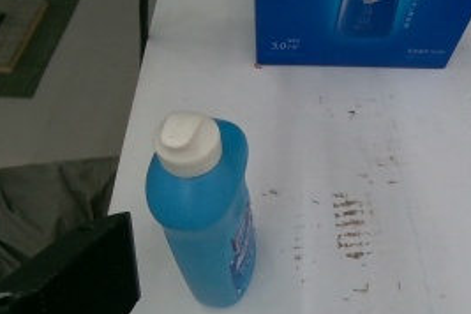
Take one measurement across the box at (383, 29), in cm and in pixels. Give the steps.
Actual size ≈ 24.2 cm
Endpoints: (256, 29), (464, 29)
Size in the image = 464 - 256 = 208 px
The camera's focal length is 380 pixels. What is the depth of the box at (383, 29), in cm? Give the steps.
Depth = focal length × actual size / size in the image = 380 × 24.2 / 208 = 44.2 cm
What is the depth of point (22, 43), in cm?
139.1
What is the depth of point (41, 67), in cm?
137.1
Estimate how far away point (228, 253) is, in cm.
24.6
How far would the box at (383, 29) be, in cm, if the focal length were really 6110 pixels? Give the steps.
Depth = focal length × actual size / size in the image = 6110 × 24.2 / 208 = 710.9 cm
